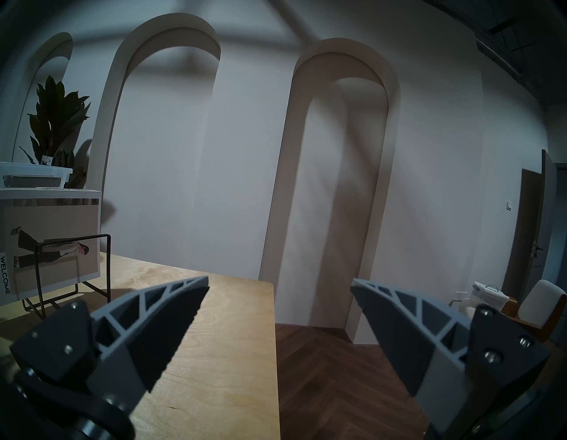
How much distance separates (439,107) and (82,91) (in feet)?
8.606

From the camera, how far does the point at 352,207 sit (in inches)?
64.80

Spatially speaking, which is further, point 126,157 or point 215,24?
point 126,157

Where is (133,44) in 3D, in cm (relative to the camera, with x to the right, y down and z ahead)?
(-110.9, -132.0, 129.9)

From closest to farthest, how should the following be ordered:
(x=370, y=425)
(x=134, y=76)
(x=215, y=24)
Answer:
1. (x=370, y=425)
2. (x=215, y=24)
3. (x=134, y=76)

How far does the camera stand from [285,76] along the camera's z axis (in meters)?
1.326

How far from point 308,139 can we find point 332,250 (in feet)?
2.827

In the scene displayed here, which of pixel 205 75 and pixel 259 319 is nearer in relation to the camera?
pixel 259 319

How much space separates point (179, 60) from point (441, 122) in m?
2.013

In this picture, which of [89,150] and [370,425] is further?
[89,150]

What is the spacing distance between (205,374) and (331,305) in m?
1.621

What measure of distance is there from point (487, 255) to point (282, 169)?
86.75 inches

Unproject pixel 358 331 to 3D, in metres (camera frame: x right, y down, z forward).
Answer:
(0.582, 0.836, 1.527)

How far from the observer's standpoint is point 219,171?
1.359 meters

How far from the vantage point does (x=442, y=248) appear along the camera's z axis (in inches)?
60.30

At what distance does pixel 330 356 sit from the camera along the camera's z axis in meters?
1.388

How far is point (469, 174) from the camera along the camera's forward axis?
149.3 cm

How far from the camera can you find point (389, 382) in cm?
117.2

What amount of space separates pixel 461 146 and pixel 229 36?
1.883m

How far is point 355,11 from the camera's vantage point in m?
1.305

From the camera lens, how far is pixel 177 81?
4.711 feet

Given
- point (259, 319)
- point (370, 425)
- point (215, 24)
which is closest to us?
point (259, 319)

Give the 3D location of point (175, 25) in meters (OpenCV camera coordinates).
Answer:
(-0.797, -1.477, 1.341)
